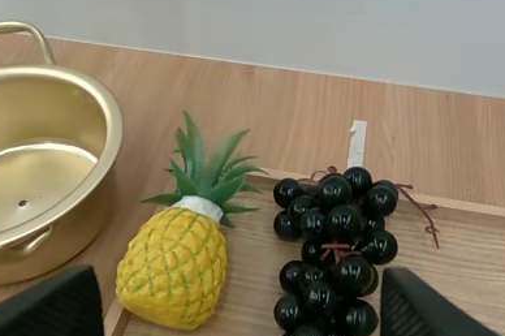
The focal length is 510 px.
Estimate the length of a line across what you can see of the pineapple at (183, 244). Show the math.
Real size ~ 12.6 cm
Endpoints: (152, 321), (227, 138)
Apparent size = sqrt((227 - 152)**2 + (321 - 138)**2) = 198 px
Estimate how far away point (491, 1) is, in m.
0.40
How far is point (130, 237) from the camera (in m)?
0.35
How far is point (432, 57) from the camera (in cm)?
45.3
